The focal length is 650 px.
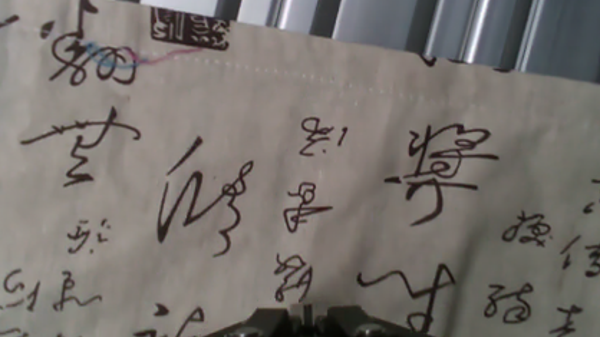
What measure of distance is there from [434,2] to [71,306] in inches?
7.61

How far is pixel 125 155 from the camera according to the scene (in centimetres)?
26.5

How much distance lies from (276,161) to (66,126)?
0.280 ft

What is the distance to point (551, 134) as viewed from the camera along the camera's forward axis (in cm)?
26.4

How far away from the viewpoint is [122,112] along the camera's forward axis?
0.867 feet

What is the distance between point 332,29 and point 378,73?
0.03 meters

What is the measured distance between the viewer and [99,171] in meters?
0.27

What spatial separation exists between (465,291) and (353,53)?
108 millimetres

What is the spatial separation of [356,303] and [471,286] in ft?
0.16

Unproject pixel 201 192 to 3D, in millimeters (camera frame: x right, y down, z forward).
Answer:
(-40, 10, 267)

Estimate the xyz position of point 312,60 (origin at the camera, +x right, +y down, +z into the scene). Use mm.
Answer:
(5, -44, 263)

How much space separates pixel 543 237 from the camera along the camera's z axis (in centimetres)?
26.8

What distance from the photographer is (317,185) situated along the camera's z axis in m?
0.27

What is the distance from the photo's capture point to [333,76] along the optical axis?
0.26 m

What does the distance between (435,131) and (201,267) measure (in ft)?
0.36

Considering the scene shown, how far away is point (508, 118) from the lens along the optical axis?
264 mm

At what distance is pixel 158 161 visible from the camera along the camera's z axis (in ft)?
0.87

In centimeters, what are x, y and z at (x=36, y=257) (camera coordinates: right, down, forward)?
(-10.5, 3.5, 26.7)
